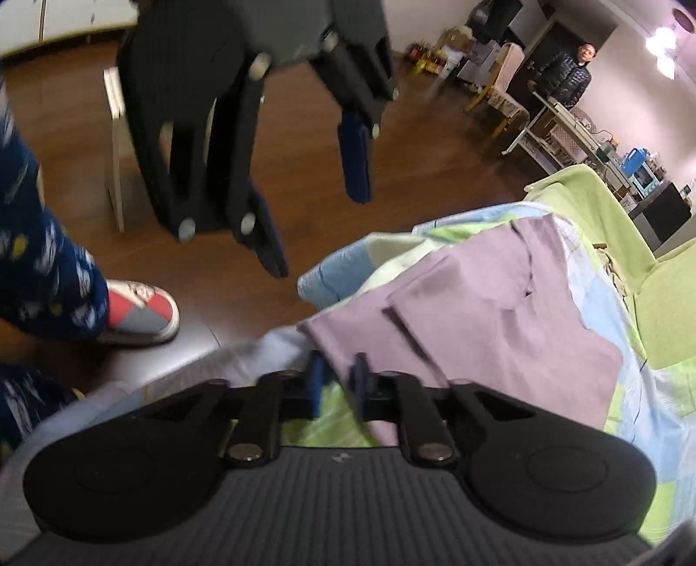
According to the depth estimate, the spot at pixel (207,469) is 0.049m from the camera.
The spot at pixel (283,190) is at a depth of 1.163m.
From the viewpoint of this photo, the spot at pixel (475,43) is 2.675m away.
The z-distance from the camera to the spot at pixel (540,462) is 0.046m.
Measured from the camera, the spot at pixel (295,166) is 1.261m away.
